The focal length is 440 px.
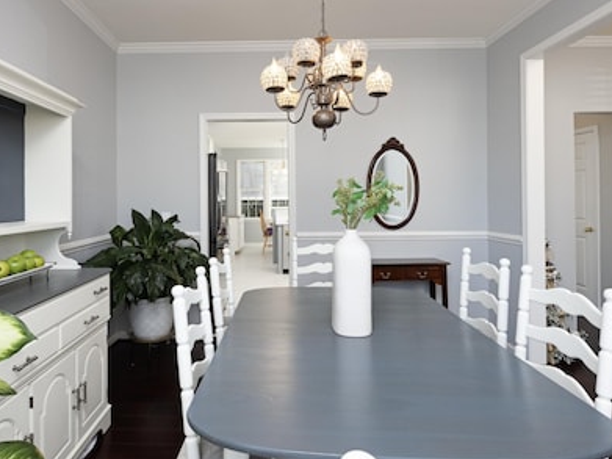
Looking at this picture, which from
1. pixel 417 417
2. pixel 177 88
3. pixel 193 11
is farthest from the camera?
pixel 177 88

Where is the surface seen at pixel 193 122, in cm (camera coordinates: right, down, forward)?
(-110, -103, 409)

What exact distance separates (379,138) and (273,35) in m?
1.39

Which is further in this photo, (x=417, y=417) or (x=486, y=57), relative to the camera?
(x=486, y=57)

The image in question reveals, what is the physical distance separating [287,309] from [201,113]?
2.61m

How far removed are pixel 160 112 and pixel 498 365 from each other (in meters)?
3.60

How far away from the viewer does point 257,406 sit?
3.82 feet

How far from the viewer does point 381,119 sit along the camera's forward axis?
14.0ft

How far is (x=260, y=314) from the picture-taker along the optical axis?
2.06 meters

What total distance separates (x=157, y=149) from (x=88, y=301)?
2214 mm

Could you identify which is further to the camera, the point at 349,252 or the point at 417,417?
the point at 349,252

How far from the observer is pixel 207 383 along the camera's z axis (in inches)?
50.7

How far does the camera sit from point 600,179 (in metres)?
5.19

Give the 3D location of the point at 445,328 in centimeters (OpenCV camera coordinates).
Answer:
(55, 39, 190)

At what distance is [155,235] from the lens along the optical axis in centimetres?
344

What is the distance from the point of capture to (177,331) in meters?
1.36

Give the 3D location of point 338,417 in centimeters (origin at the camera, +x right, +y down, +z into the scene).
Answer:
(7, 45, 112)

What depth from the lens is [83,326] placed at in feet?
7.13

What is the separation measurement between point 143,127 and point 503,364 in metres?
3.64

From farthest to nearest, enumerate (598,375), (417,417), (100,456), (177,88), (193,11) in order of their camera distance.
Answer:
(177,88) > (193,11) > (100,456) > (598,375) > (417,417)

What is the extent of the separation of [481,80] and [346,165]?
1.52 meters

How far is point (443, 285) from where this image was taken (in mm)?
3980

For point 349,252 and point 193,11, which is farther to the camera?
point 193,11
